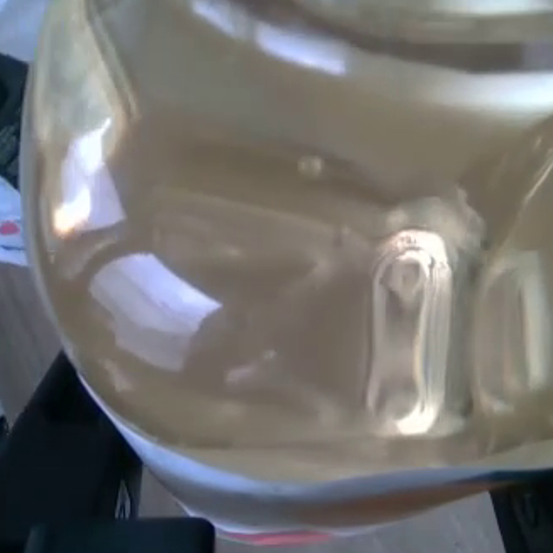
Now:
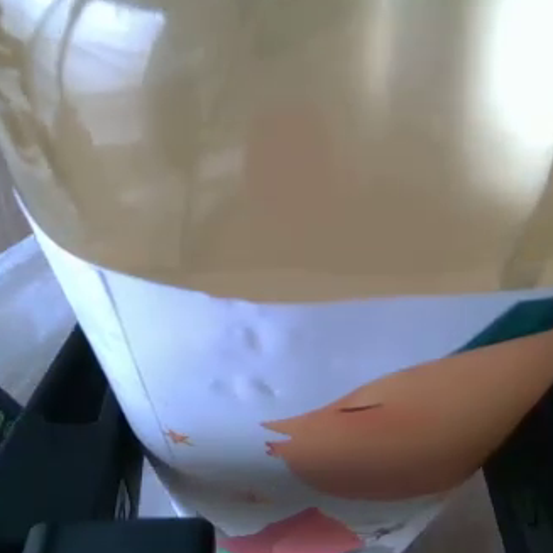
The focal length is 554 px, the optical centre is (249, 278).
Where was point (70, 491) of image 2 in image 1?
on the gripper
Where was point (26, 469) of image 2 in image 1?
on the gripper
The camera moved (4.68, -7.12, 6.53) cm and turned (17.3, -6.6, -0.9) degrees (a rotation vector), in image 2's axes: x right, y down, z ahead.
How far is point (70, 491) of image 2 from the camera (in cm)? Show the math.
Match in image 1: it moves with the camera, so can't triangulate
Depth by eye ≈ 7.3 cm
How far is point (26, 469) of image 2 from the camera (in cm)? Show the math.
Match in image 1: it moves with the camera, so can't triangulate
Depth by eye ≈ 7.5 cm
